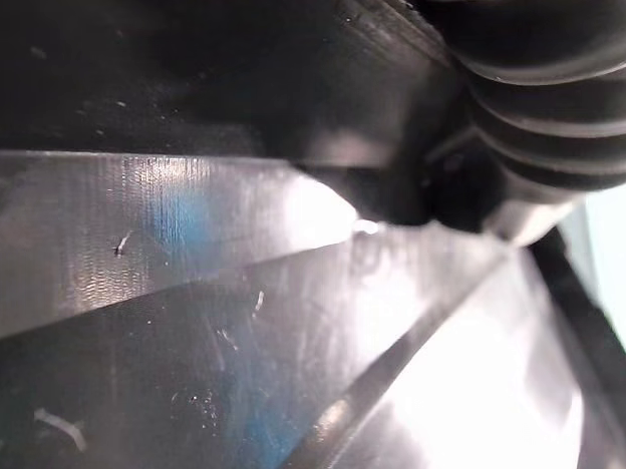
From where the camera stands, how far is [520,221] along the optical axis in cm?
6.9

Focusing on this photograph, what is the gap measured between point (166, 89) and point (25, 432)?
0.04m

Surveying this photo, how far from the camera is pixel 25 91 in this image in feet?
0.11

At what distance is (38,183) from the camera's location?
36mm

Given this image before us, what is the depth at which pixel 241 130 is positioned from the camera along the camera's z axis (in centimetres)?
5.7

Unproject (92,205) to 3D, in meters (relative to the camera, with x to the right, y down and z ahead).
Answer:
(-0.027, -0.004, 0.039)

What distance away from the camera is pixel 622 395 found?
15.4cm

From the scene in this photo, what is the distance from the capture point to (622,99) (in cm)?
3.7

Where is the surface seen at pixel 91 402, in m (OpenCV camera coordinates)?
(-0.026, 0.020, 0.036)

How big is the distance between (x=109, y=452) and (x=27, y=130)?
38mm

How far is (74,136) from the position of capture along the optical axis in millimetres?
38

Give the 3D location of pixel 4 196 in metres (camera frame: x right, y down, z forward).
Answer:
(-0.033, -0.004, 0.034)

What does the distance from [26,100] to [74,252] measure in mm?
17

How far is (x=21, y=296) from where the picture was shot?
34mm

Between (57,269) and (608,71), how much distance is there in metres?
0.07

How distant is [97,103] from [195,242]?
0.88 inches

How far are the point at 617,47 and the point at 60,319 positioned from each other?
0.233ft

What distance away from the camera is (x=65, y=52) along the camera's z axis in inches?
1.32
